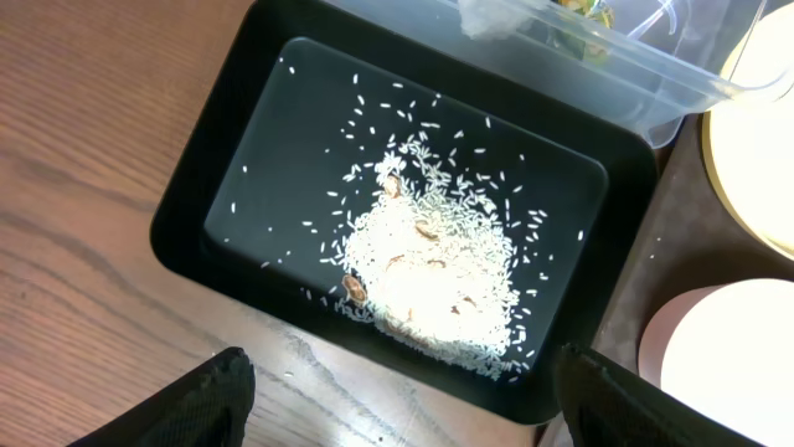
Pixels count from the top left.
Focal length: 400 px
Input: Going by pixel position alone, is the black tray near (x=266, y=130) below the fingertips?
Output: Nope
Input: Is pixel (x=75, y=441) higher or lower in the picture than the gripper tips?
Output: Lower
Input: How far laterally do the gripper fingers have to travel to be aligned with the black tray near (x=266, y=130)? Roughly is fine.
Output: Left by 9 cm
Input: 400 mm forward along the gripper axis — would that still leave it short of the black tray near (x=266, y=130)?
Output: Nope
